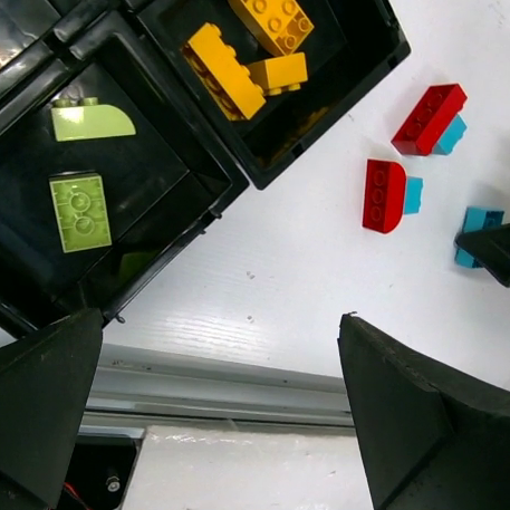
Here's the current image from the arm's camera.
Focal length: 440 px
> If someone named the wrong side of the lime green lego @ [77, 194] for the cyan lego @ [452, 136] from the camera's view, which side would a correction say: left or right?
Right
> Splitting the picture with one vertical line so the lime green lego @ [77, 194] and the cyan lego @ [452, 136] land on different sides, which side gets the lime green lego @ [77, 194]: right or left?
Left
